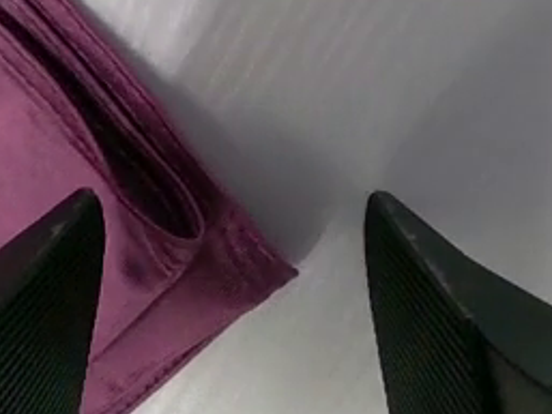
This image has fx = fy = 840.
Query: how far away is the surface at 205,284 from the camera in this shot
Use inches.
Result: 6.7 inches.
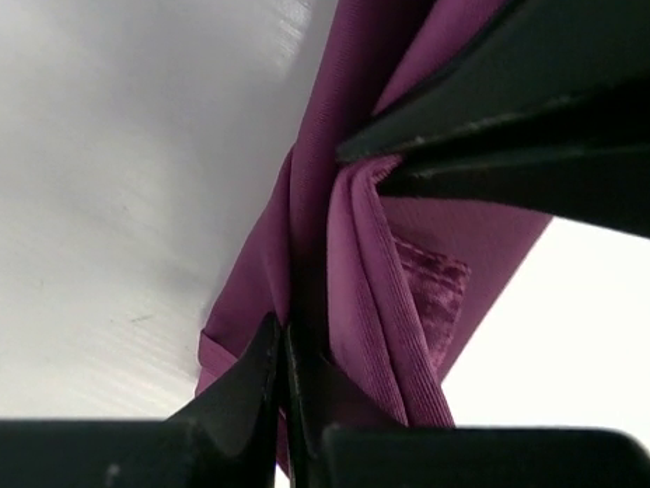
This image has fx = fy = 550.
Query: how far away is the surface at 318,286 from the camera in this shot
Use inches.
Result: 5.5 inches.
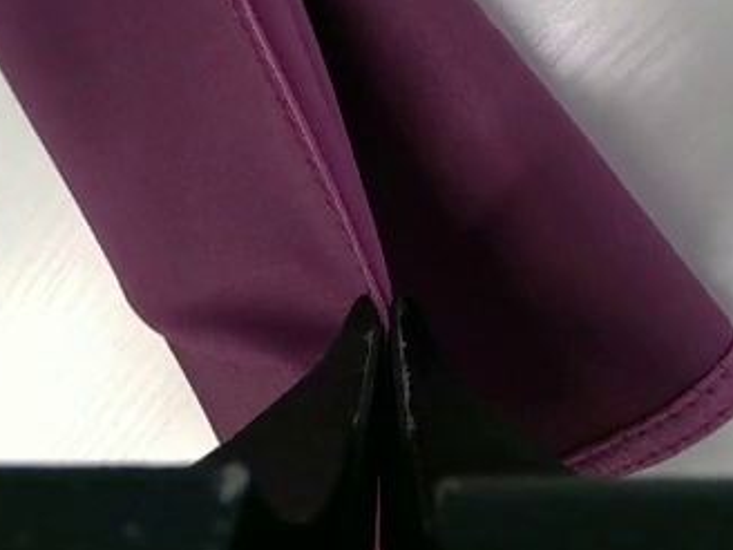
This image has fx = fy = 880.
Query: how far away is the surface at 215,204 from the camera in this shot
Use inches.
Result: 6.8 inches.
